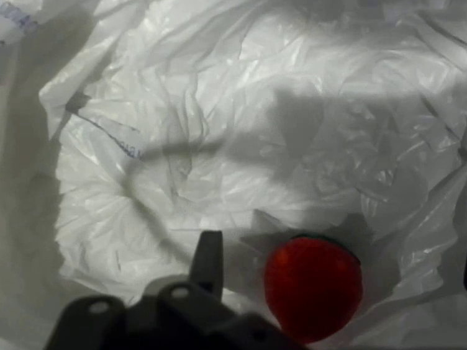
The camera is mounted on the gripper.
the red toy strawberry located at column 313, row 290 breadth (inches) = 1.8
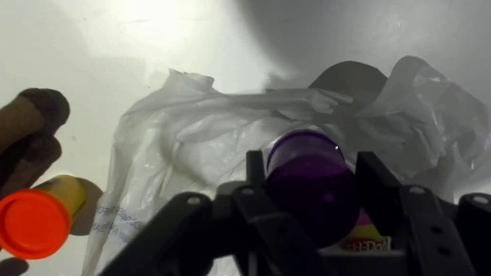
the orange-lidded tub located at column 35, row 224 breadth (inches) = 1.8
